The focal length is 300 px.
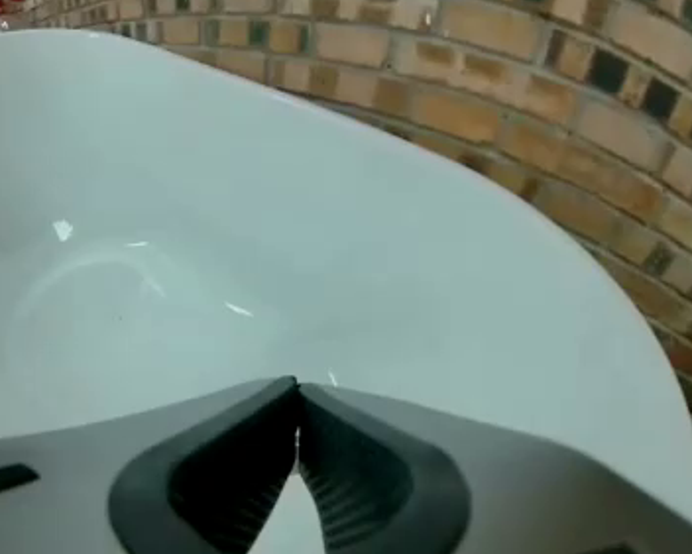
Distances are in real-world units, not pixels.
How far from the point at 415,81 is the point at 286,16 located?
0.208 metres

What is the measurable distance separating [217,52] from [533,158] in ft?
1.669

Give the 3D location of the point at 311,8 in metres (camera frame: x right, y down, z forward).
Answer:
(-0.033, -0.352, 0.299)

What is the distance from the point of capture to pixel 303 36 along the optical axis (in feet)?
1.073

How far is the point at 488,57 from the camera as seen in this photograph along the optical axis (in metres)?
0.271

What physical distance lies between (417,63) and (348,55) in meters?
0.092

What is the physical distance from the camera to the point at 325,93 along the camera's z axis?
37.1 cm

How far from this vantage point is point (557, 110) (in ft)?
0.906

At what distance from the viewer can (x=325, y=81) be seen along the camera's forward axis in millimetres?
360

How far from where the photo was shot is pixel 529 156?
1.052ft

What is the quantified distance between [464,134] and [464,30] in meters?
0.123

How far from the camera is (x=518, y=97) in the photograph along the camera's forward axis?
0.285 meters

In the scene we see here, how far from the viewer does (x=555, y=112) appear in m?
0.278

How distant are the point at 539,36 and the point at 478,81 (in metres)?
0.086

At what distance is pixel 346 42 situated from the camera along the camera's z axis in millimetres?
315

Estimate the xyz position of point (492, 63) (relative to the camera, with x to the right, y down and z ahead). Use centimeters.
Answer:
(17.4, -23.1, 27.4)

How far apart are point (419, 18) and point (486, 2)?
78 millimetres

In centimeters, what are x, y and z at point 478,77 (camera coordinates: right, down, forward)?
(16.1, -22.1, 28.9)
